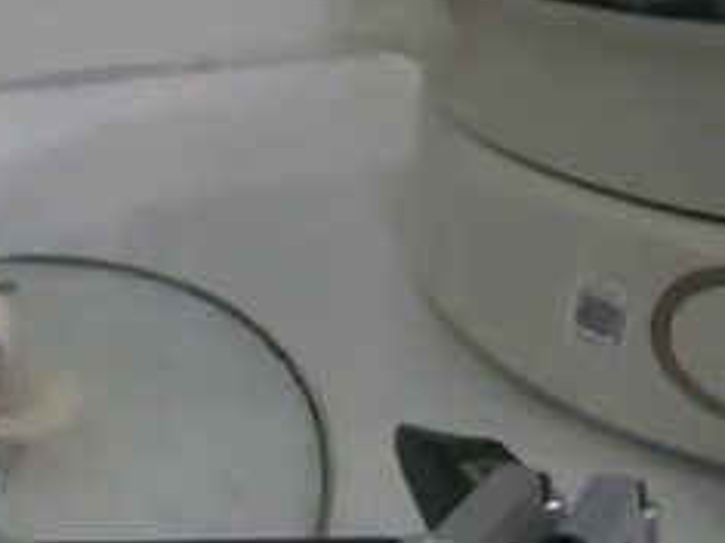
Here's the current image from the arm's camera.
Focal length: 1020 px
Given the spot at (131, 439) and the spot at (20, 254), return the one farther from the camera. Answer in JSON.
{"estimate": "spot at (20, 254)"}
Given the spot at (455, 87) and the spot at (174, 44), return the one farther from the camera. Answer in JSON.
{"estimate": "spot at (174, 44)"}
